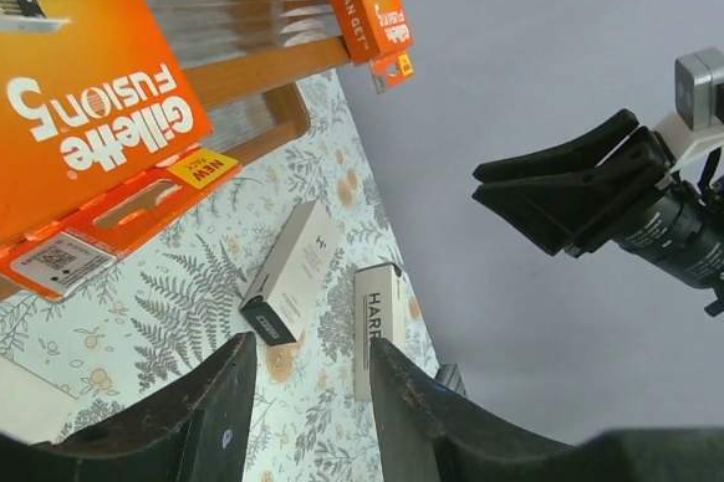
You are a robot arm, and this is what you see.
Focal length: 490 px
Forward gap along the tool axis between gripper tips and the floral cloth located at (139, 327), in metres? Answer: Approx. 0.127 m.
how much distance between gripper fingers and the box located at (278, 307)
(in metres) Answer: Approx. 0.299 m.
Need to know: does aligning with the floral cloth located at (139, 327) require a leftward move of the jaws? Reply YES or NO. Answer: YES.
